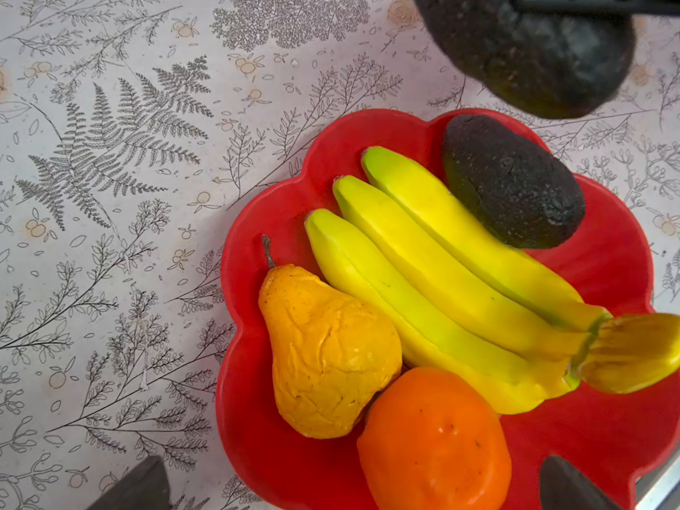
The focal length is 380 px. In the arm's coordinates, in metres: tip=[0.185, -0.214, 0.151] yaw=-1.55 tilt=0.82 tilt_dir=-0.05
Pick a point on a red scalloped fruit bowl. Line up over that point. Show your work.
Red scalloped fruit bowl: pixel (609, 433)
Where the gripper would land: (347, 431)
Error right in the image ≈ 0.139 m
Error up in the image ≈ -0.003 m
Image right, in the arm's axes = (cos(yaw), sin(yaw)) = (cos(-1.55), sin(-1.55)) = (0.021, -1.000)
Image up, in the arm's axes = (-sin(yaw), cos(yaw)) = (1.000, 0.021)
Move = error right × image right + error up × image up = 0.139 × (0.021, -1.000) + (-0.003) × (1.000, 0.021) = (0.000, -0.139) m
Target = tip + move = (0.185, -0.214) + (0.000, -0.139) = (0.185, -0.353) m
Distance to move = √(0.000² + (-0.139)²) = 0.139 m
Already lined up (within 0.02 m)? 0.139 ≥ 0.02, so no
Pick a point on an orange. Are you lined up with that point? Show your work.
Orange: pixel (431, 442)
Where the gripper would land: (347, 431)
Error right in the image ≈ 0.035 m
Error up in the image ≈ -0.003 m
Image right, in the arm's axes = (cos(yaw), sin(yaw)) = (cos(-1.55), sin(-1.55)) = (0.021, -1.000)
Image up, in the arm's axes = (-sin(yaw), cos(yaw)) = (1.000, 0.021)
Move = error right × image right + error up × image up = 0.035 × (0.021, -1.000) + (-0.003) × (1.000, 0.021) = (-0.002, -0.035) m
Target = tip + move = (0.185, -0.214) + (-0.002, -0.035) = (0.183, -0.249) m
Distance to move = √((-0.002)² + (-0.035)²) = 0.035 m
Lined up (within 0.02 m)? 0.035 ≥ 0.02, so no
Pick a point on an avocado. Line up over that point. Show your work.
Avocado: pixel (518, 189)
Where the gripper would land: (347, 431)
Error right in the image ≈ 0.089 m
Error up in the image ≈ 0.112 m
Image right, in the arm's axes = (cos(yaw), sin(yaw)) = (cos(-1.55), sin(-1.55)) = (0.021, -1.000)
Image up, in the arm's axes = (-sin(yaw), cos(yaw)) = (1.000, 0.021)
Move = error right × image right + error up × image up = 0.089 × (0.021, -1.000) + 0.112 × (1.000, 0.021) = (0.114, -0.087) m
Target = tip + move = (0.185, -0.214) + (0.114, -0.087) = (0.299, -0.301) m
Distance to move = √(0.114² + (-0.087)²) = 0.143 m
Already lined up (within 0.02 m)? 0.143 ≥ 0.02, so no
